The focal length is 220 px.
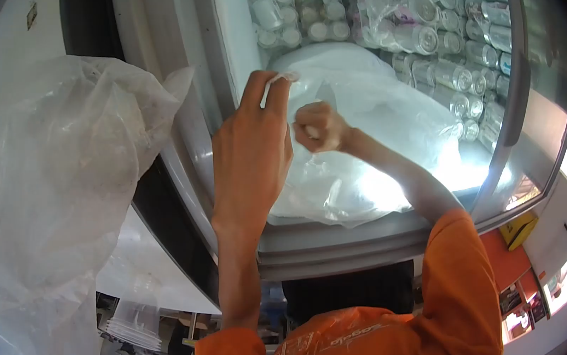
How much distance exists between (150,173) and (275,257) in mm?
221

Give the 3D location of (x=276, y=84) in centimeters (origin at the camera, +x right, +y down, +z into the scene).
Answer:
(-0.5, -7.4, 16.1)

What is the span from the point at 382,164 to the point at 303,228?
164mm

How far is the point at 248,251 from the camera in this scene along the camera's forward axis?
0.625 feet

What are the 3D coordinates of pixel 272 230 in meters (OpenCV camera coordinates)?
(-0.017, 0.084, 0.339)

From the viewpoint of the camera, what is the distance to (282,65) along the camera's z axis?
2.176ft

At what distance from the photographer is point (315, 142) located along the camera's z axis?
1.031 ft

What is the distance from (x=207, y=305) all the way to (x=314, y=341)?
0.190 m

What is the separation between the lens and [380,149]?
1.030 ft

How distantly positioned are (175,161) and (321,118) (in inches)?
7.80

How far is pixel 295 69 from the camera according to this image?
647mm

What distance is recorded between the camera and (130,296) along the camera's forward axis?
0.229 metres

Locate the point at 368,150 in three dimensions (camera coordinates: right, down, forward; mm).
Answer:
(133, -43, 319)

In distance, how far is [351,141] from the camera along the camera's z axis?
326 millimetres

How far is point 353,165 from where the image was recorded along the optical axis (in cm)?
35.0

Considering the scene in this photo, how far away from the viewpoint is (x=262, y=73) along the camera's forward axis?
0.164m
